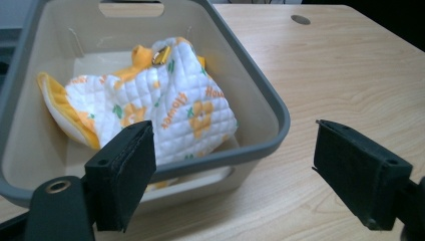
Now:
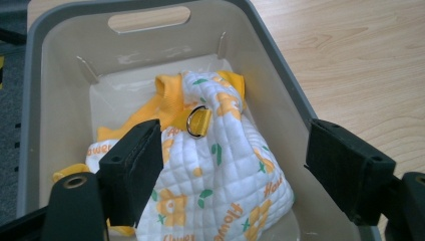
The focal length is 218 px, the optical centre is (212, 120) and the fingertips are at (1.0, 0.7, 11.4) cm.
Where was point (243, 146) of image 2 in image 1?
[190, 55]
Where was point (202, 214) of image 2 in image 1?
[156, 111]
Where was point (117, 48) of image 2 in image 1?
[104, 30]
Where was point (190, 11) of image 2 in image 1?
[164, 6]
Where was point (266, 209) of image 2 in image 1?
[208, 111]
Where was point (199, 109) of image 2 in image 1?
[162, 50]
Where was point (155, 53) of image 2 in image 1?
[134, 39]
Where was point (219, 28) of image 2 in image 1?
[186, 23]
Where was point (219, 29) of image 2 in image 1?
[186, 24]
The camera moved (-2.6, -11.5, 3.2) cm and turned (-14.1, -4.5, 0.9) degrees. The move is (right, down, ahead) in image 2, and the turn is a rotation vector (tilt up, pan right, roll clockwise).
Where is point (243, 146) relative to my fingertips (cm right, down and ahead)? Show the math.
Same point in image 1: (190, 55)
Lens distortion: small
With the camera's turn undone = (190, 55) rotated by (14.1, 4.5, -0.9) degrees = (204, -9)
Shift in y = -9 - 146 = -155 px
Pixels from centre = -9 - 120 = -129 px
Depth = (focal length * move down - pixels from centre * move ahead) / shift = (218 * (-11.5) - (-129) * 3.2) / (-155) = (-2507 - (-412.8)) / (-155) = -2094.2 / (-155) = 13.5 cm
Right of the camera = (x - centre x) * depth / focal length = (243 - 212) * 13.5 / 218 = 1.9 cm
Down from the camera = (y - centre y) * depth / focal length = (146 - 120) * 13.5 / 218 = 1.6 cm
Offset = (right, down, depth) - fingertips = (1.9, 1.6, 13.5) - (1.0, 0.7, 11.4) = (0.9, 0.9, 2.1) cm
Between the fingers? no
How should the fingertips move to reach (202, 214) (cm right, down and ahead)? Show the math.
Same point in image 1: (156, 111)
Lens distortion: small
With the camera's turn undone = (156, 111) rotated by (14.1, 4.5, -0.9) degrees = (172, 57)
Shift in y = 57 - 214 = -157 px
Pixels from centre = 57 - 120 = -63 px
Depth = (focal length * move down - pixels from centre * move ahead) / shift = (218 * (-11.5) - (-63) * 3.2) / (-157) = (-2507 - (-201.6)) / (-157) = -2305.4 / (-157) = 14.7 cm
Right of the camera = (x - centre x) * depth / focal length = (202 - 212) * 14.7 / 218 = -0.7 cm
Down from the camera = (y - centre y) * depth / focal length = (214 - 120) * 14.7 / 218 = 6.3 cm
Offset = (right, down, depth) - fingertips = (-0.7, 6.3, 14.7) - (1.0, 0.7, 11.4) = (-1.7, 5.6, 3.3) cm
Between the fingers? no
